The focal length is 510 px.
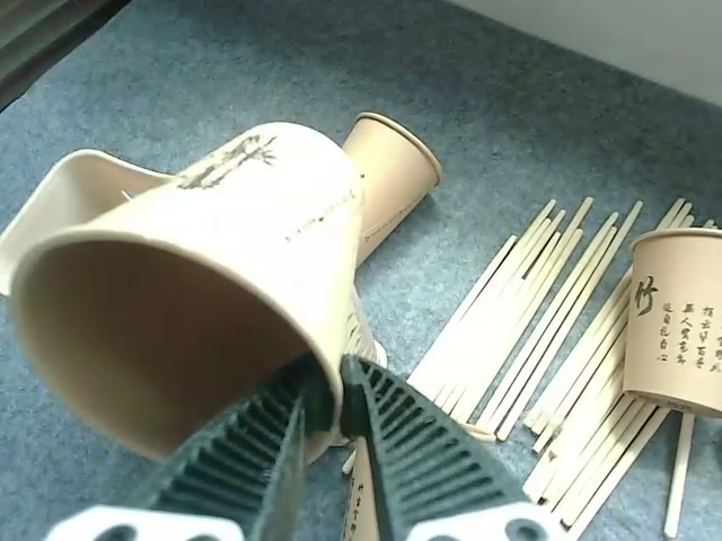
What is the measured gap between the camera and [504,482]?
86 mm

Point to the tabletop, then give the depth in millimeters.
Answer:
(474,135), 388 millimeters

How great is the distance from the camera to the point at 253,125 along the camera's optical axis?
42.5 centimetres

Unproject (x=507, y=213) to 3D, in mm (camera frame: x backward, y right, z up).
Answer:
(-358, 93, 41)

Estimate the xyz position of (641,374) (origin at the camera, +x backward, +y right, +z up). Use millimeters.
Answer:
(-273, 142, -55)

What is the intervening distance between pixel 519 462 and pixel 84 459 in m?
0.272

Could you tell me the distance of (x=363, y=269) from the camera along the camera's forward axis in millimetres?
354

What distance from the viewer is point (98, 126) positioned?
0.450m

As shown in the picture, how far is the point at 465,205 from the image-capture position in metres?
0.364

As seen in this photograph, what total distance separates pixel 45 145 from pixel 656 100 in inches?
19.82

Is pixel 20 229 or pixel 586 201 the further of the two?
pixel 586 201

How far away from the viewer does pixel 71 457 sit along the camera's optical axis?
0.329 meters

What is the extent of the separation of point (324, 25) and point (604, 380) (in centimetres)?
37.6

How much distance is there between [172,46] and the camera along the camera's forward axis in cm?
48.0

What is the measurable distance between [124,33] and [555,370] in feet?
1.625

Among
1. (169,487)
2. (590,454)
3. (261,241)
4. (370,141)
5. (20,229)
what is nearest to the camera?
(169,487)

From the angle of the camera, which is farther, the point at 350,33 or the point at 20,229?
the point at 350,33

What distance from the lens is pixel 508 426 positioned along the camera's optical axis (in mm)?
299
